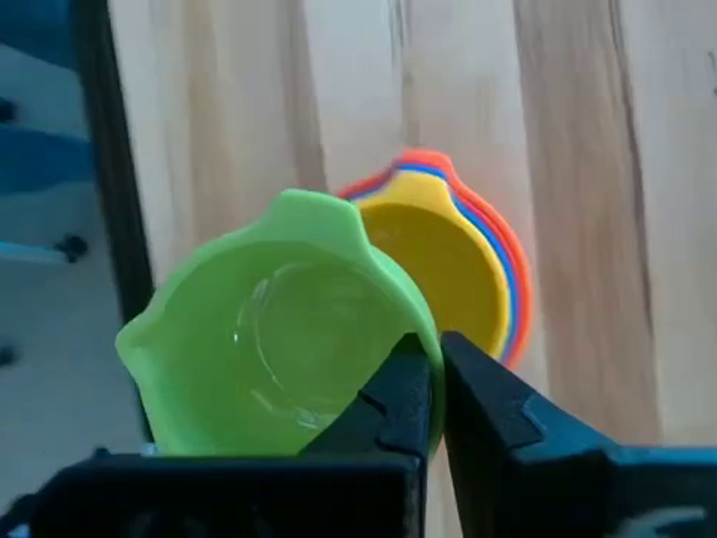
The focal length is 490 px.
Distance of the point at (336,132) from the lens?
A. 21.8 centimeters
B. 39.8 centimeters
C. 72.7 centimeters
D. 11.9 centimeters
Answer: A. 21.8 centimeters
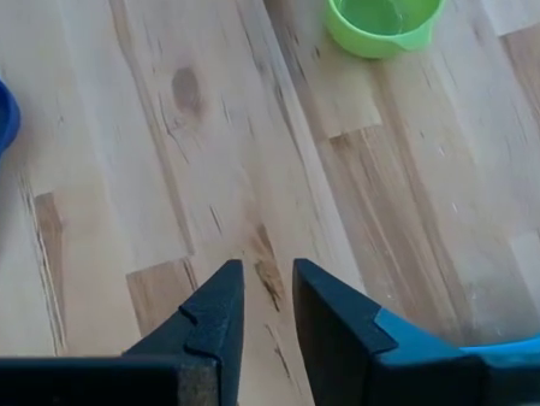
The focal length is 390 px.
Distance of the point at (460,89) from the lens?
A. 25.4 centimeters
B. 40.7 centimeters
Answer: A. 25.4 centimeters
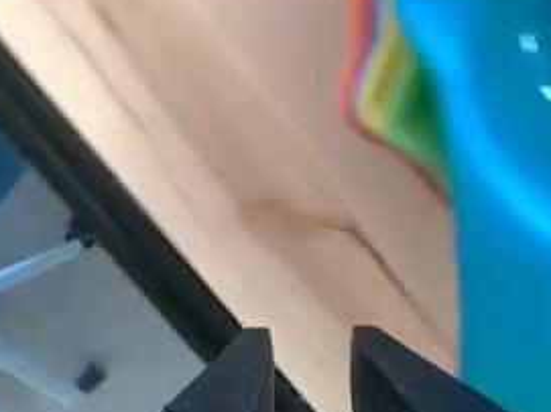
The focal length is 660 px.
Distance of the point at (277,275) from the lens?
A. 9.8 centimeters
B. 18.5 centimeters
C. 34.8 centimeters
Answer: B. 18.5 centimeters
